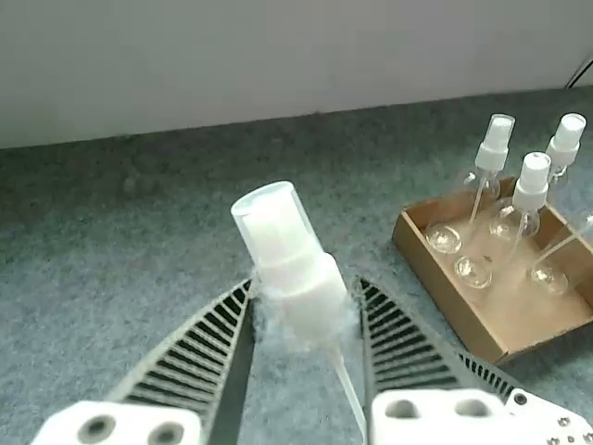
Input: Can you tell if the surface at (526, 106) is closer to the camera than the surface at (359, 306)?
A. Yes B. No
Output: B
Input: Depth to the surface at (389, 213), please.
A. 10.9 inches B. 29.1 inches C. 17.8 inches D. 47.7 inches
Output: C
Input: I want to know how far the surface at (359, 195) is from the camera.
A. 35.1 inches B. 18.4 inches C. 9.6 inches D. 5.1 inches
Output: B
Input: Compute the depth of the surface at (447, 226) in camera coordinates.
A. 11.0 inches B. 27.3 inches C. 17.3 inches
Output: C
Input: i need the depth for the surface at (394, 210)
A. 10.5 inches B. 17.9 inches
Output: B
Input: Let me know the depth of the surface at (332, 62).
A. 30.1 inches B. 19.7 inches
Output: B
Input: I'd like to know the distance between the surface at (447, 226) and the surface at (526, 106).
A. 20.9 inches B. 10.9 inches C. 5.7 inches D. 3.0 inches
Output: B
